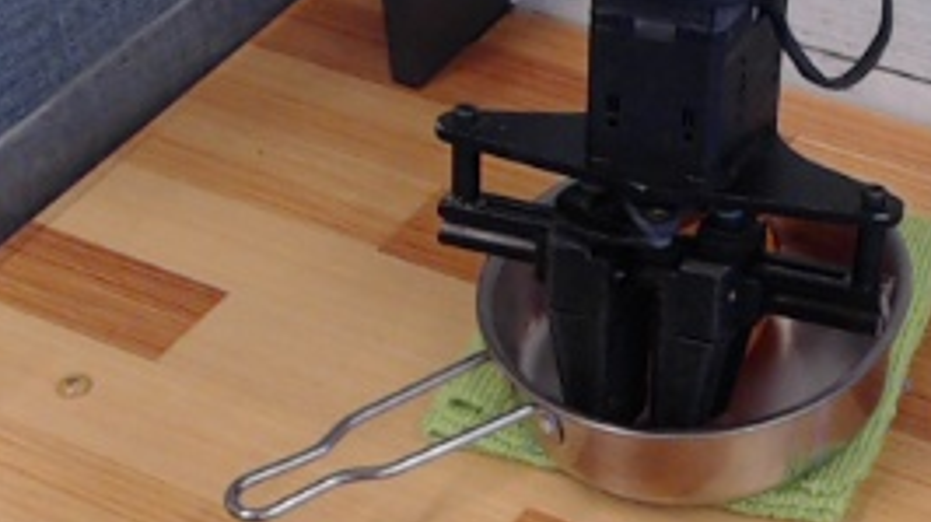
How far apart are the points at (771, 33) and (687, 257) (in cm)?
5.0
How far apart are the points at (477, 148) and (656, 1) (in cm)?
6.8
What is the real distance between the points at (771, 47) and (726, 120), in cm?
2.9
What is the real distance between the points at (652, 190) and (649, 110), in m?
0.02
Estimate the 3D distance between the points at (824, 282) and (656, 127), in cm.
4.7
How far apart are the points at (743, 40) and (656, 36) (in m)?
0.02
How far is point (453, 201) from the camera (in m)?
0.46
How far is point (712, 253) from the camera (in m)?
0.45
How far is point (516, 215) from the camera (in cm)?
45.8
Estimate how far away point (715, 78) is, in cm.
42.0
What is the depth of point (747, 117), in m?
0.44
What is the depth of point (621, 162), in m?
0.44
